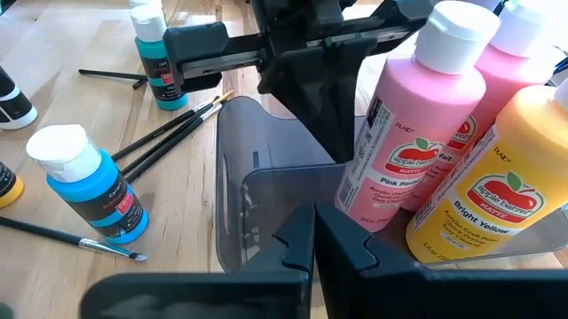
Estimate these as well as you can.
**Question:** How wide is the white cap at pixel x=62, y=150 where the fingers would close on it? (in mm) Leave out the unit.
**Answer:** 33

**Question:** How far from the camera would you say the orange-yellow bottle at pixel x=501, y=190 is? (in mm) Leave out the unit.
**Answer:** 141

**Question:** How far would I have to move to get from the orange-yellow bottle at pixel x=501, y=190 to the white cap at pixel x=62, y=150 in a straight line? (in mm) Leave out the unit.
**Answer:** 224

